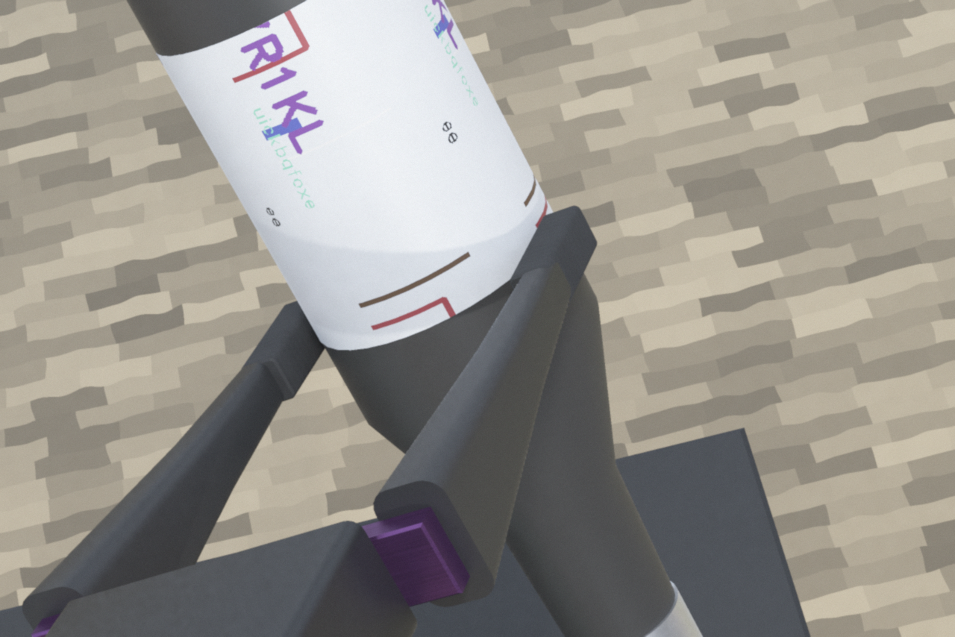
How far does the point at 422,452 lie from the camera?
42.0cm

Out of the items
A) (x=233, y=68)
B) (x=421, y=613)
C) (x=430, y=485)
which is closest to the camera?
(x=430, y=485)

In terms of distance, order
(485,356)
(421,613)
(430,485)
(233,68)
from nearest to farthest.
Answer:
(430,485) → (485,356) → (233,68) → (421,613)

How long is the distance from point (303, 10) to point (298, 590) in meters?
0.139

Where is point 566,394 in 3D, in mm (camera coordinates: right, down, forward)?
(20, 17, 522)

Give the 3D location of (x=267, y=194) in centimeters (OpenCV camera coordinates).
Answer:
(-4.5, -2.6, 50.2)

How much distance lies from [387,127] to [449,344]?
0.164 feet

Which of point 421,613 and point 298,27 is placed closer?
point 298,27

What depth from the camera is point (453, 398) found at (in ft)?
1.446

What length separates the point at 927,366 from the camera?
170.8 centimetres

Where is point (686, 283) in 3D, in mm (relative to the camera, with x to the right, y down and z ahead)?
(156, -26, 1763)

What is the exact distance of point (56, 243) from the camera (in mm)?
1838

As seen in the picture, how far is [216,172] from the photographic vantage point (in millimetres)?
1856

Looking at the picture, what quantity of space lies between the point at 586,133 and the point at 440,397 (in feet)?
4.394

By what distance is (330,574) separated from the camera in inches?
15.56

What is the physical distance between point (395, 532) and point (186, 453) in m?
0.093

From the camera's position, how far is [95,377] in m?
1.774

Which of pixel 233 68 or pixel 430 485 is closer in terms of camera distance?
pixel 430 485

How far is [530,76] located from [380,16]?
1392 millimetres

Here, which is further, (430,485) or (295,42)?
(295,42)

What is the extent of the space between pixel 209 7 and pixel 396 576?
0.135 meters

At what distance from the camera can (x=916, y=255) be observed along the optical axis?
1755 mm

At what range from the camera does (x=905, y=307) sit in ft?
5.689
